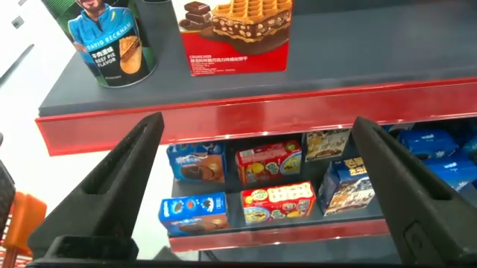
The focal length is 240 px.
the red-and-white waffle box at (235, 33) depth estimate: 21.0 cm.
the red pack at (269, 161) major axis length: 14.8 cm.
